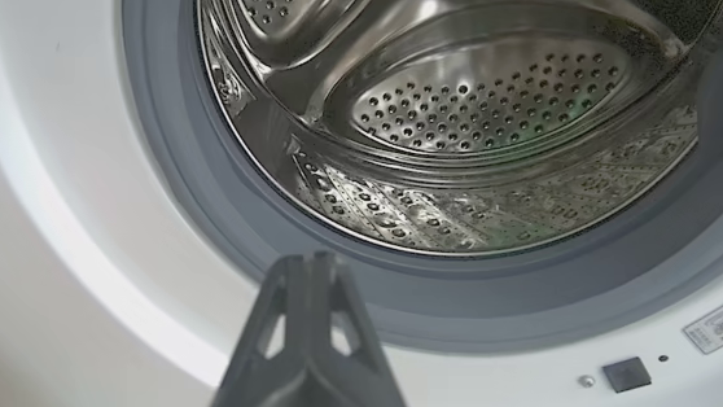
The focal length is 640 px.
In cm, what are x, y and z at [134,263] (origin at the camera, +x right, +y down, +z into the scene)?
(-14.5, 3.9, 39.8)

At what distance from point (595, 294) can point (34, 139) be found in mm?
331

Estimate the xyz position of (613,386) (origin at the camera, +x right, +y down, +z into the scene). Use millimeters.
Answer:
(153, 113, 397)

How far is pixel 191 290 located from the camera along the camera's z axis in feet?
1.331

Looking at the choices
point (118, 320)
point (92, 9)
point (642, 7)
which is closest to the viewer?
point (92, 9)

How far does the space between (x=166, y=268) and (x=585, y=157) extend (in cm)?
51.3

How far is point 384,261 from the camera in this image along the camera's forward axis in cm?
44.3

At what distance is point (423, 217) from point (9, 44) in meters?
0.460

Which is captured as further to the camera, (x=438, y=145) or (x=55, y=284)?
(x=438, y=145)

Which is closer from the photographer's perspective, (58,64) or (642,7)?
(58,64)

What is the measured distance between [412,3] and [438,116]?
13.1 centimetres

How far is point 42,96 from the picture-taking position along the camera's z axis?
1.133 feet

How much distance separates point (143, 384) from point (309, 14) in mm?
430

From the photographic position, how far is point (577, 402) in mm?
406

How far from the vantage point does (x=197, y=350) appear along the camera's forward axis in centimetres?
42.0

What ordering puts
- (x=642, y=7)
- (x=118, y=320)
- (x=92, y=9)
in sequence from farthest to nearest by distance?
(x=642, y=7) > (x=118, y=320) > (x=92, y=9)

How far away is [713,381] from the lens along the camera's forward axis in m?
0.378

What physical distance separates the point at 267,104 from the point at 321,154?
0.084 meters

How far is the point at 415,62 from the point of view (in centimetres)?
71.2

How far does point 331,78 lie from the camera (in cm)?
73.0

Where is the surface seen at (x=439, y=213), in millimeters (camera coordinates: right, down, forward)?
(83, 12, 705)

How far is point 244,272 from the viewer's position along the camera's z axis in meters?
0.393
